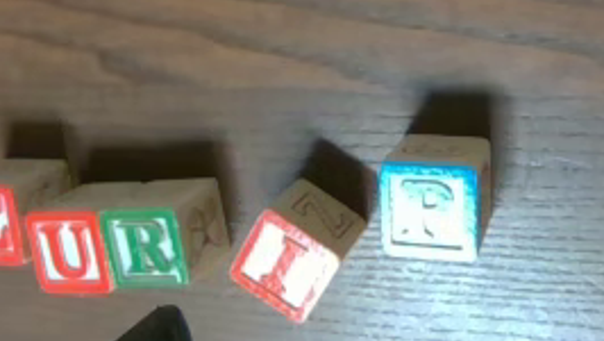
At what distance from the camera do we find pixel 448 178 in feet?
0.70

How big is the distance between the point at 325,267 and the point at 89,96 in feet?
0.38

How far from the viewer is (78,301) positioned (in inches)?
12.79

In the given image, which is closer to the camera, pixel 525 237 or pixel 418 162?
pixel 418 162

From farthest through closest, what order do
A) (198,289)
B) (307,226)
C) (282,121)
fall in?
(198,289) → (282,121) → (307,226)

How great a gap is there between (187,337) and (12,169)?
0.22 metres

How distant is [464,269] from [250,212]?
81 millimetres

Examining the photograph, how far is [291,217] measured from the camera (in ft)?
0.80

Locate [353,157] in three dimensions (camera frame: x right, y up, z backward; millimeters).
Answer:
(18, 5, -258)

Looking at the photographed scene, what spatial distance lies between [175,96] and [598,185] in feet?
0.50

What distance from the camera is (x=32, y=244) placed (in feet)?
0.93

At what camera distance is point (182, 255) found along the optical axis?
26.0 cm

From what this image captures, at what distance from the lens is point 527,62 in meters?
0.23

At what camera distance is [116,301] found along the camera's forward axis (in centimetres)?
31.8

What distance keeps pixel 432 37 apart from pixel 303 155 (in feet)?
0.21

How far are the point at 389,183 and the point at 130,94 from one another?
113mm

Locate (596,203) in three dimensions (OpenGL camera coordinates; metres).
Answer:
(0.095, -0.011, -0.231)

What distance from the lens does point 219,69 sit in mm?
267

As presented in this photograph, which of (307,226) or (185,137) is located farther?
(185,137)

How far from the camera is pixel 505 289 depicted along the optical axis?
253mm

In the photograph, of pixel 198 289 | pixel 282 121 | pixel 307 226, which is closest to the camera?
pixel 307 226

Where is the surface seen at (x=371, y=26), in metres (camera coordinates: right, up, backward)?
(0.023, 0.048, -0.241)

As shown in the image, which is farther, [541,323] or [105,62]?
[105,62]
